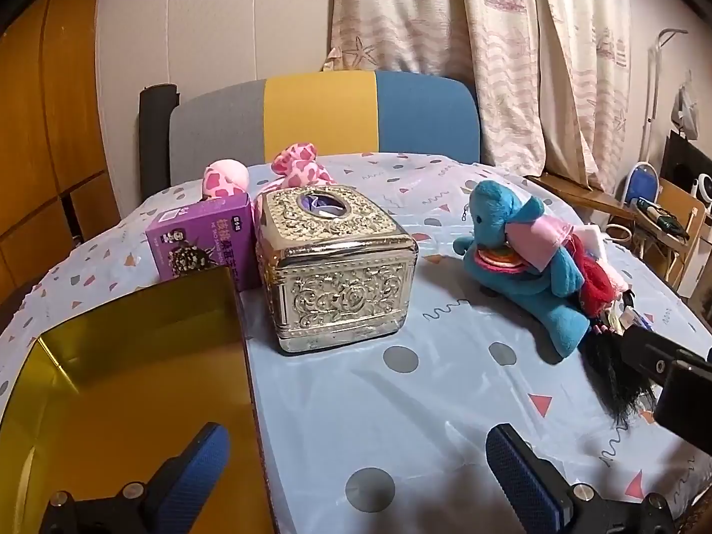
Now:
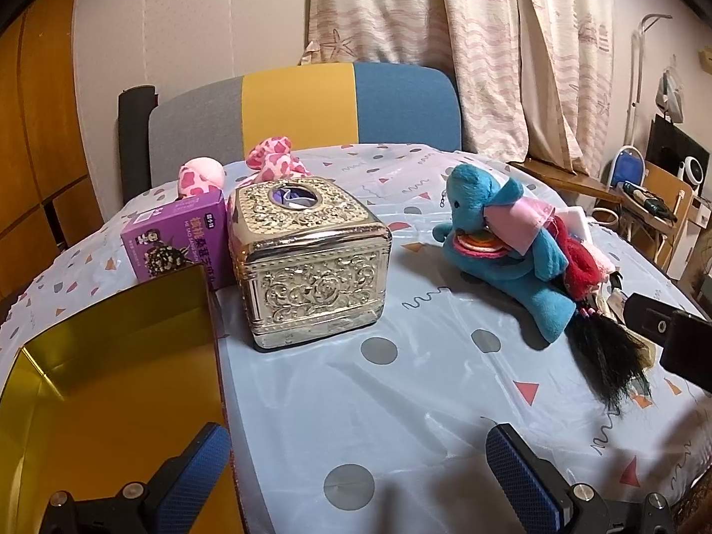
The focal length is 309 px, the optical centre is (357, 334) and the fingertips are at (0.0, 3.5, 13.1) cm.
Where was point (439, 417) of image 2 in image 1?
[457, 425]
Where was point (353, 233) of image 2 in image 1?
[382, 244]
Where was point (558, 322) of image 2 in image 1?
[572, 338]
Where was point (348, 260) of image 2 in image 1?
[376, 270]
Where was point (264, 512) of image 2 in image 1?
[286, 512]
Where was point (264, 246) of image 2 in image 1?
[296, 252]
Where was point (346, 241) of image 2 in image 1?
[375, 252]
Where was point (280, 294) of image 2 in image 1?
[309, 300]
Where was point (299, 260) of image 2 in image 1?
[329, 268]
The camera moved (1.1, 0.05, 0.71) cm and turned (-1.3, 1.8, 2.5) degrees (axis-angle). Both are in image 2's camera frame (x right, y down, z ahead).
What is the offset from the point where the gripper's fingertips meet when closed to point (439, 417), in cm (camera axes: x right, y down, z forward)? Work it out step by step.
Match in image 1: (457, 425)
Lens distortion: too large to triangulate
Depth by eye ≈ 20.9 cm
Right of the camera ≈ 5.9 cm
Down from the camera ≈ 5.9 cm
From the fingertips = (right, down, depth) - fingertips = (5.9, 5.9, 20.9) - (0.0, 3.5, 13.1) = (5.9, 2.4, 7.8) cm
Is that point where the fingertips would close? no
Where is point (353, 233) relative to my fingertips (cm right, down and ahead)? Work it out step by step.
Match in image 1: (382, 244)
Lens distortion: small
Corrected for the turn = (382, 244) rotated by (1.3, -1.8, -2.5) degrees = (368, 236)
Disparity in x = 368 - 353 = 15 px
Pixels from centre = 368 - 357 = 11 px
Depth = (focal length × move right - pixels from centre × move ahead) / disparity = (309 × 1.1 - 11 × 0.71) / 15 = (339.9 - 7.81) / 15 = 332.09 / 15 = 22.1 cm
Right of the camera ≈ -0.3 cm
Down from the camera ≈ -7.5 cm
From the fingertips = (right, down, depth) - fingertips = (-0.3, -7.5, 22.1) - (0.0, 3.5, 13.1) = (-0.3, -11.0, 9.0) cm
Is that point where the fingertips would close? no
